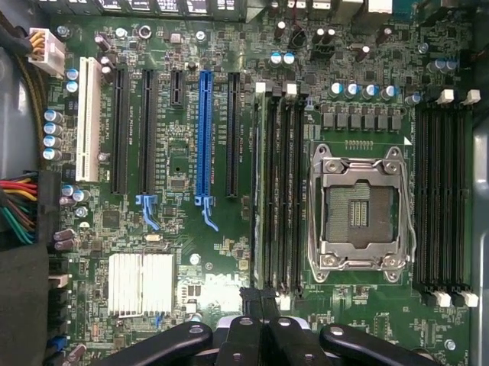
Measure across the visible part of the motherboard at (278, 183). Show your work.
Physical span ≈ 30.6 cm
Opposite edges: (63, 183), (470, 183)
Span in pixels = 470 - 63 = 407 px
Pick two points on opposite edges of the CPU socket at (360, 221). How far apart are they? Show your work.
Physical span ≈ 8.2 cm
Opposite edges: (360, 269), (362, 158)
Span in pixels = sqrt((362 - 360)^2 + (269 - 158)^2) = 111 px
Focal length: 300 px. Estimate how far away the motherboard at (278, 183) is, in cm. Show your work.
Distance = focal length * physical span / span in pixels = 300 * 30.6 / 407 = 22.6 cm
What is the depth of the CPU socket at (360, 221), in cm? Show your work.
Distance = focal length * physical span / span in pixels = 300 * 8.2 / 111 = 22.2 cm
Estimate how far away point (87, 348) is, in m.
0.217
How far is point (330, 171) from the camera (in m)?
0.221
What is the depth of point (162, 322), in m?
0.219
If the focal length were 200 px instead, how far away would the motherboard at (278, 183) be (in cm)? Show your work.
Distance = focal length * physical span / span in pixels = 200 * 30.6 / 407 = 15.0 cm
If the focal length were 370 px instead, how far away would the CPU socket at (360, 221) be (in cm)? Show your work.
Distance = focal length * physical span / span in pixels = 370 * 8.2 / 111 = 27.3 cm
